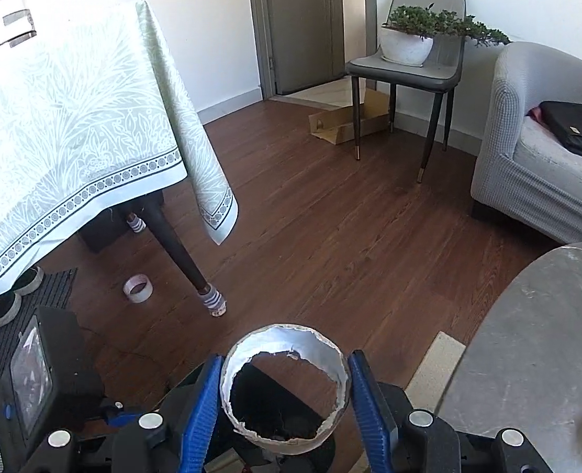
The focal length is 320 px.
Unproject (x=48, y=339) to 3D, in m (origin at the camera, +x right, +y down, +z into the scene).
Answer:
(-0.136, 0.053, 0.135)

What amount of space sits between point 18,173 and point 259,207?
2.880 feet

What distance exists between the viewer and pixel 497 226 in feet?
3.25

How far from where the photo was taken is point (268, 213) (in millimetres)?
1104

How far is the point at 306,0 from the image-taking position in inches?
75.36

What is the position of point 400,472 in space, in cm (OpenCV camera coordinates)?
(2.5, 5.2, 5.5)

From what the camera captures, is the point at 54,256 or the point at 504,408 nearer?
the point at 504,408

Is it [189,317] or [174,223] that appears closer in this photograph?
[189,317]

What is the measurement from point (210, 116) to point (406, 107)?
1173 millimetres

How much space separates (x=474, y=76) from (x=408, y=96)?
0.39 m

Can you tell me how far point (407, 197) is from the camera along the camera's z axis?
113.2 cm

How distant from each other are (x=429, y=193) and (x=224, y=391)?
1.21 meters

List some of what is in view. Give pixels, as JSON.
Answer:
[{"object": "white torn paper ring", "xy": [286, 388]}]

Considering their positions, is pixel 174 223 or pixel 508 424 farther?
pixel 174 223

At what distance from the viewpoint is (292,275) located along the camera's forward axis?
886 millimetres

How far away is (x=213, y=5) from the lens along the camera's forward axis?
1.53 metres

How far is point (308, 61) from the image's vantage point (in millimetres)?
2225

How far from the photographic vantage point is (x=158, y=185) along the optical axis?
0.44 meters
